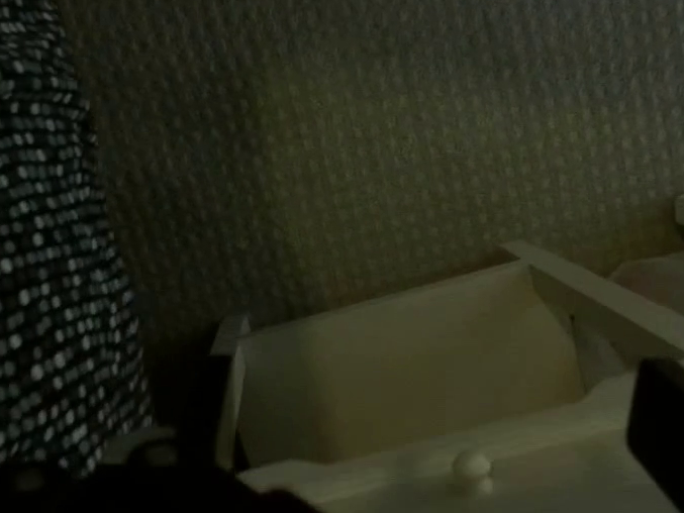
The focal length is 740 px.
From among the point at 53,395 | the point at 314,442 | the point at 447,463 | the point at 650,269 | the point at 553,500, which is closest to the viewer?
the point at 53,395

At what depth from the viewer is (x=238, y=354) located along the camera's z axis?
2.311ft

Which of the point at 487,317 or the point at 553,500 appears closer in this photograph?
the point at 553,500

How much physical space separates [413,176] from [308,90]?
14.7 cm

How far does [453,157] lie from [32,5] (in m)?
0.572

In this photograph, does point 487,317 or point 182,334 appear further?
point 182,334

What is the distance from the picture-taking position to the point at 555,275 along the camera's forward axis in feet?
2.247

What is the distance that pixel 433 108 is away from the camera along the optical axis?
812mm

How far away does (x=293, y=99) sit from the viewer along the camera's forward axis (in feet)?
2.620

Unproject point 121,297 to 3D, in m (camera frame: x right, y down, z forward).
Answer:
(-0.098, 0.018, 0.324)

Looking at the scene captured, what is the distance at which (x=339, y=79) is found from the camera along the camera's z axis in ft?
2.621

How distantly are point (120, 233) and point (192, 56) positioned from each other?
0.207 m

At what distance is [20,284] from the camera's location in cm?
25.6

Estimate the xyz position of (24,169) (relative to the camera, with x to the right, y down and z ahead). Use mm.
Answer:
(-119, -33, 271)

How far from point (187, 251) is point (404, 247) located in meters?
0.243

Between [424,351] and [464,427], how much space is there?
0.087m

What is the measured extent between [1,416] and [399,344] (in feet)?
1.732

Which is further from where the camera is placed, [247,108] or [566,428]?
[247,108]

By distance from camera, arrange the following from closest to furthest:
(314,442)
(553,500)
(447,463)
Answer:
(553,500) → (447,463) → (314,442)

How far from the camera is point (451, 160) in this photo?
82.5cm

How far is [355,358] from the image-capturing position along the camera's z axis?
0.736m

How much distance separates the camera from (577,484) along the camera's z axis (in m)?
0.348

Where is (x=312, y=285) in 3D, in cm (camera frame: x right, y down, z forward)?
(-3.4, 3.3, 84.1)
